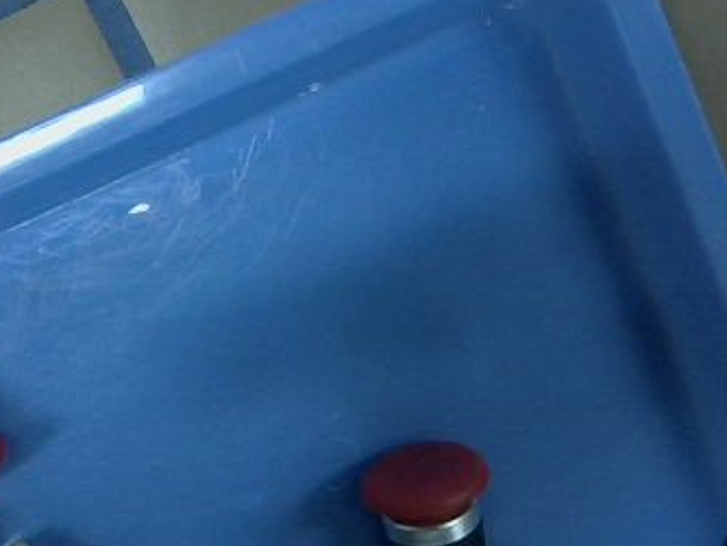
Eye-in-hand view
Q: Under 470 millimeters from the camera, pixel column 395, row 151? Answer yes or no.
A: yes
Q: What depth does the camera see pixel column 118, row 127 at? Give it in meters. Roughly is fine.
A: 0.24 meters
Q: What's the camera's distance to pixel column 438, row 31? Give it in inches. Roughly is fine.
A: 11 inches
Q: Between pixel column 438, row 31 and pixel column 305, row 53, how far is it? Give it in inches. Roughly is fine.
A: 2 inches
